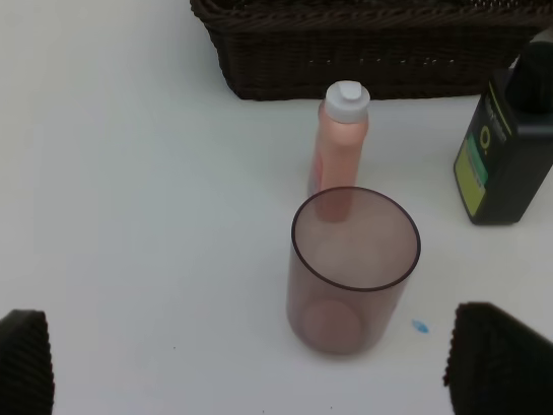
**With pixel rows counted downward from the top edge, which has the smaller row number, the dark green bottle at column 504, row 159 or the cup?**
The dark green bottle.

**Which half of the photo would a careless crop have to discard to lose the part of the dark brown wicker basket at column 409, row 12, right or left?**
Right.

**Suppose a robot drags the dark brown wicker basket at column 409, row 12 a little to the left. Relative to the image, is that toward the centre or away from the centre?**
Toward the centre.

**Reading this image like a line of English text, which would you reach first, the dark green bottle at column 504, row 159 or the cup?**
The cup.

**If the gripper visits the cup and then comes home, is the homeward part of the trip rightward as seen from the wrist camera?**
No.

**Which is horizontally closer to the right edge of the image, the pink bottle at column 344, row 107 or the dark green bottle at column 504, row 159?**
The dark green bottle.

